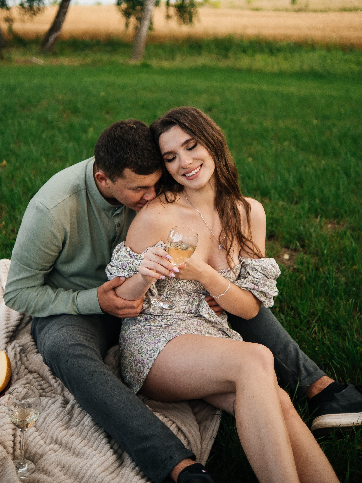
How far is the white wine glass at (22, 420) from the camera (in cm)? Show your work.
Edge pixels: (23, 385), (23, 476)
Actual size ~ 21.2 cm
Size in pixels = 476 - 385 = 91 px
Focal length ~ 600 px
Distance = focal length * actual size / size in pixels = 600 * 21.2 / 91 = 139.8 cm
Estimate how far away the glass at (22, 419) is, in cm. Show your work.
Edge pixels: (23, 385), (23, 476)
Actual size ~ 21.1 cm
Size in pixels = 476 - 385 = 91 px
Distance = focal length * actual size / size in pixels = 600 * 21.1 / 91 = 139.1 cm
